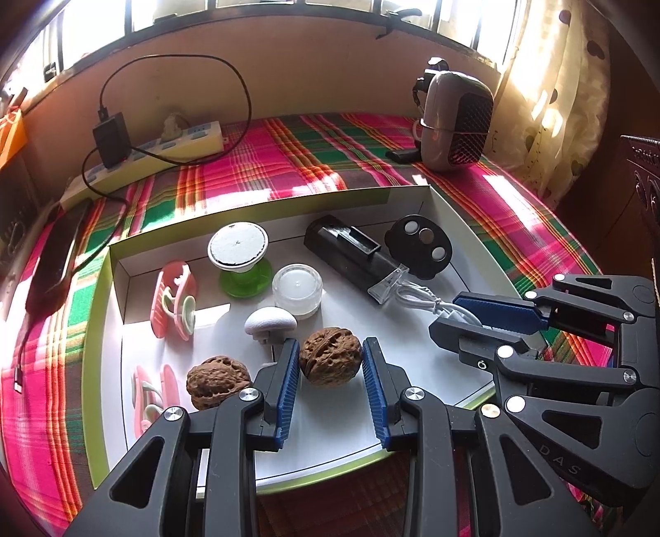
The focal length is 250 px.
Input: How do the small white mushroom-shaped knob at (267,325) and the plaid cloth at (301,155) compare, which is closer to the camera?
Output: The small white mushroom-shaped knob
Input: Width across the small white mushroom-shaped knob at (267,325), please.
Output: 0.018 metres
